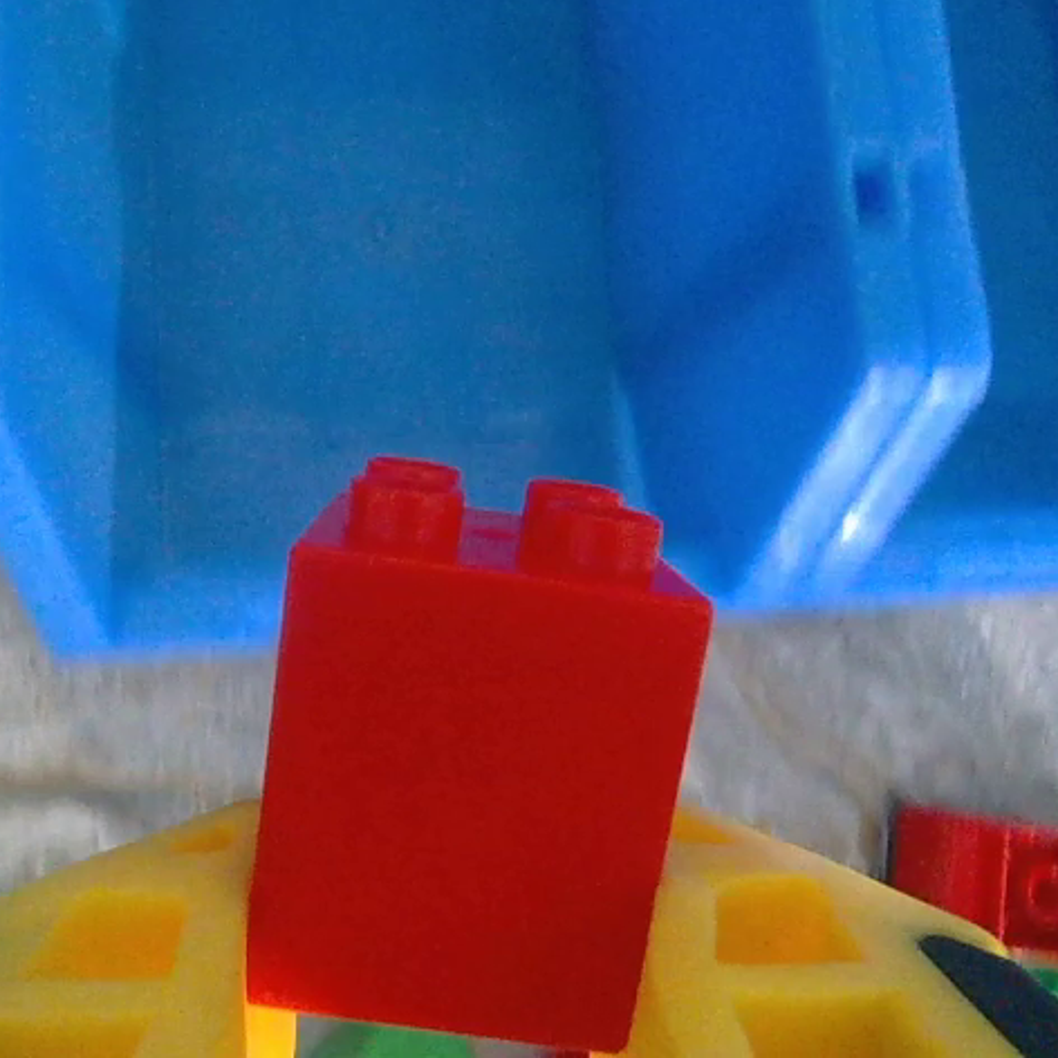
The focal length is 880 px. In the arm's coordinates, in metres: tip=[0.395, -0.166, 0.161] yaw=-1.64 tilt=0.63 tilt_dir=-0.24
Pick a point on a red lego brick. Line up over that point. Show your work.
Red lego brick: pixel (469, 756)
Where the gripper would land: (435, 852)
Error right in the image ≈ -0.001 m
Error up in the image ≈ 0.013 m
Image right, in the arm's axes = (cos(yaw), sin(yaw)) = (cos(-1.64), sin(-1.64)) = (-0.069, -0.998)
Image up, in the arm's axes = (-sin(yaw), cos(yaw)) = (0.998, -0.069)
Move = error right · image right + error up · image up = -0.001 · (-0.069, -0.998) + 0.013 · (0.998, -0.069) = (0.013, 0.000) m
Target = tip + move = (0.395, -0.166) + (0.013, 0.000) = (0.408, -0.166) m
Length of the move = √(0.013² + 0.000²) = 0.013 m
Lined up before moving (within 0.02 m)? 0.013 < 0.02, so yes
